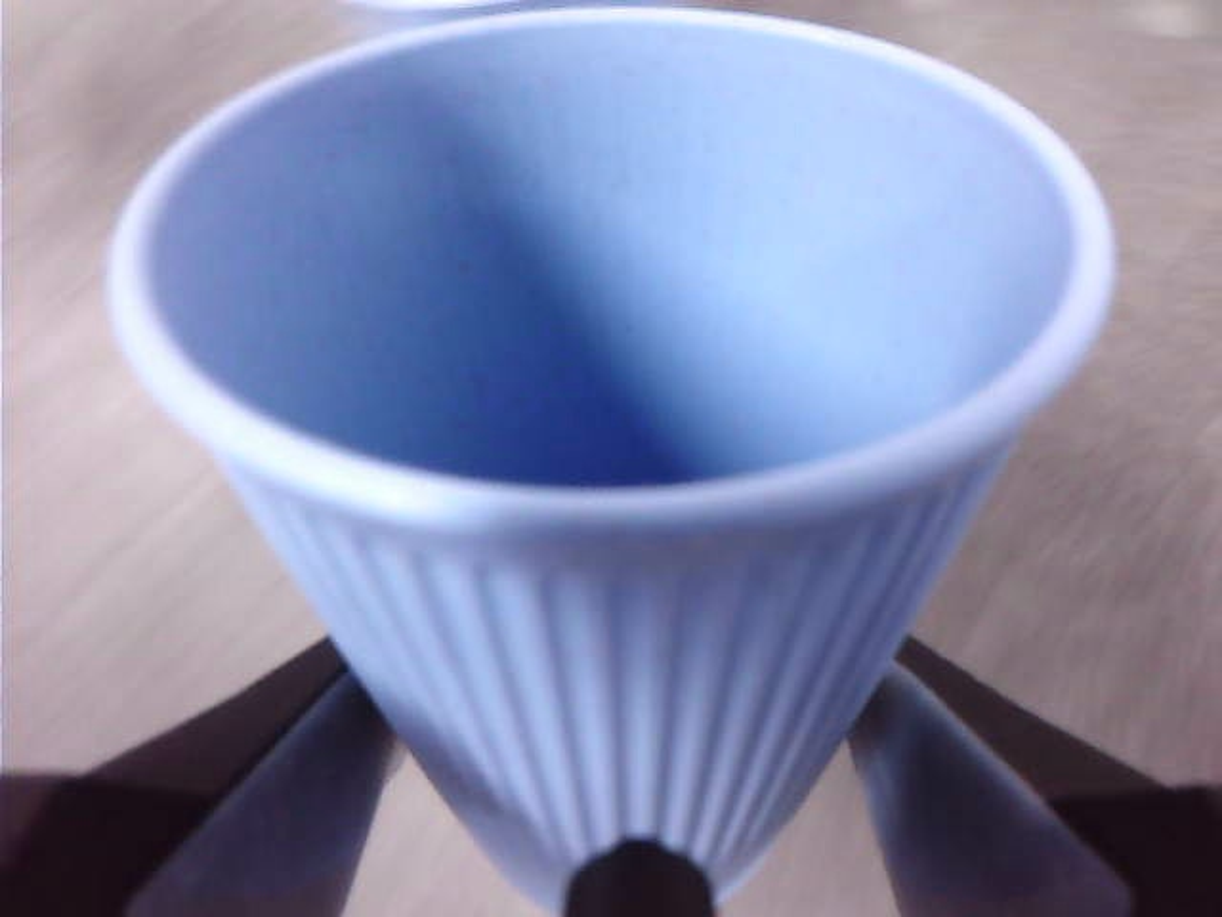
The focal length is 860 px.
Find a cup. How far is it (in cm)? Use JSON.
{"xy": [631, 497], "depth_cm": 5.3}
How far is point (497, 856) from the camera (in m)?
0.105
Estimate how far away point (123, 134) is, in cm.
33.1
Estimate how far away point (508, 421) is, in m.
0.122
